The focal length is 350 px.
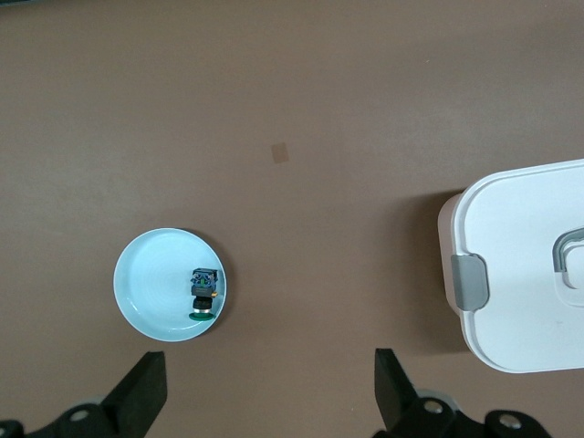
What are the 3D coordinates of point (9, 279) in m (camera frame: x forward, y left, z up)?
(0.599, 0.488, -0.097)

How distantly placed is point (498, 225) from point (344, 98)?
29.1 cm

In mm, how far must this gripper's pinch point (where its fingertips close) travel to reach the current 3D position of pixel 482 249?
320

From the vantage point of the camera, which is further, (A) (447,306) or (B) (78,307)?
(B) (78,307)

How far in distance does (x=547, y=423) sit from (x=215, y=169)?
26.22 inches

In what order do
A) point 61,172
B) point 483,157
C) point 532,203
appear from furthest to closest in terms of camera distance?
point 61,172, point 483,157, point 532,203

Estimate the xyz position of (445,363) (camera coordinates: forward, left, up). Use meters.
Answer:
(0.563, -0.242, -0.226)

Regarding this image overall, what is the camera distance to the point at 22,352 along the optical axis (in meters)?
0.607

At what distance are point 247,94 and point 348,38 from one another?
17.6cm

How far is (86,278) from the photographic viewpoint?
0.591m

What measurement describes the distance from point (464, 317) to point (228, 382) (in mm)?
390

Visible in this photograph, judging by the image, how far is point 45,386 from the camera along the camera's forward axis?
1.996ft

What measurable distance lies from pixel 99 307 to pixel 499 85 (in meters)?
0.731

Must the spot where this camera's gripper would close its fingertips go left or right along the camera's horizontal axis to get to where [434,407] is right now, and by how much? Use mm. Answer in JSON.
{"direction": "right", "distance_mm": 51}

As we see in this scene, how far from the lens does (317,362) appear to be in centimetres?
57.6

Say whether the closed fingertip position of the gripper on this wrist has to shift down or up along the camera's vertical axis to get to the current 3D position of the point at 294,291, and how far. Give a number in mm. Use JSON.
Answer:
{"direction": "down", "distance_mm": 49}

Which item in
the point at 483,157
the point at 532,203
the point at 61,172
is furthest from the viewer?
the point at 61,172

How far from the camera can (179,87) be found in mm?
558

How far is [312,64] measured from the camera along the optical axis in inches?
21.42

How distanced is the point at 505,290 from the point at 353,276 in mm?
221

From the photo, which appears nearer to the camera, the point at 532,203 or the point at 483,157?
the point at 532,203

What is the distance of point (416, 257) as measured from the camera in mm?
555

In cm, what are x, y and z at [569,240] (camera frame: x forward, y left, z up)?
(38.9, -30.5, -2.0)

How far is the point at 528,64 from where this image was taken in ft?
1.724

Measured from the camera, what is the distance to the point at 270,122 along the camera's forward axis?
55.4cm

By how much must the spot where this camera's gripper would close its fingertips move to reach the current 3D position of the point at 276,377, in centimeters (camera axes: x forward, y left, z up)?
(41.8, 1.9, -19.3)

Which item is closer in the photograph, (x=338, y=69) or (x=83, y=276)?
(x=338, y=69)
